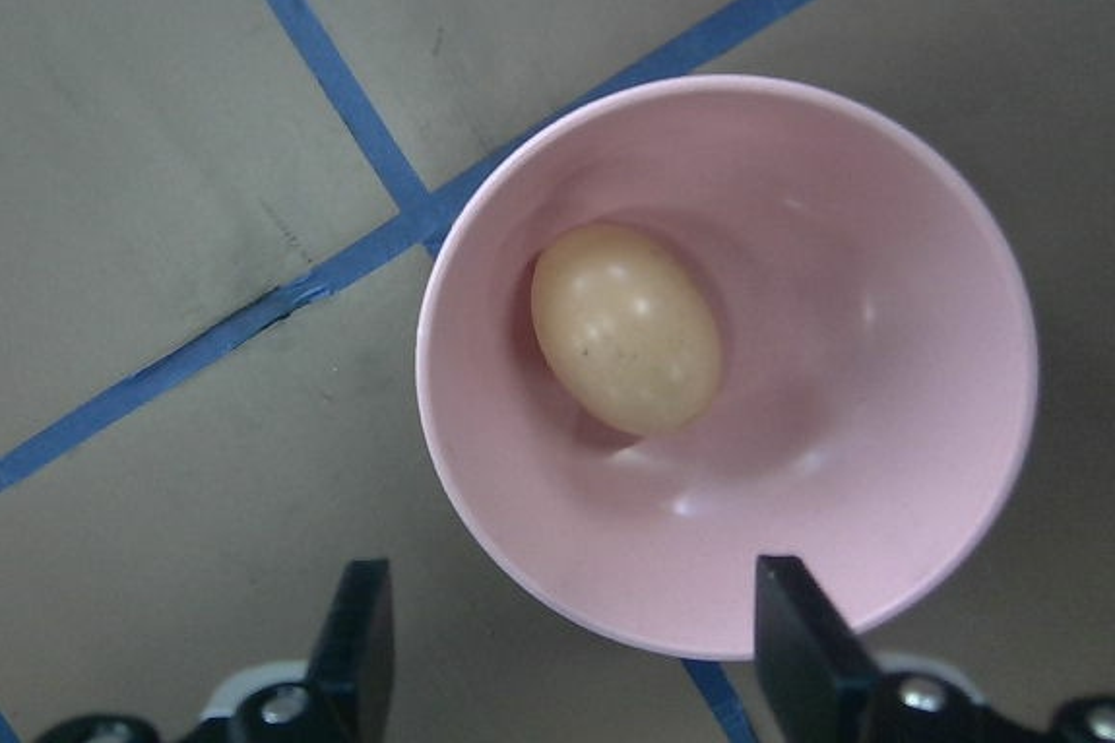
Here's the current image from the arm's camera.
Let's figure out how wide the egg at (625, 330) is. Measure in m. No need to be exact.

0.06 meters

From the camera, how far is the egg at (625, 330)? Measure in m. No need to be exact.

0.23 meters

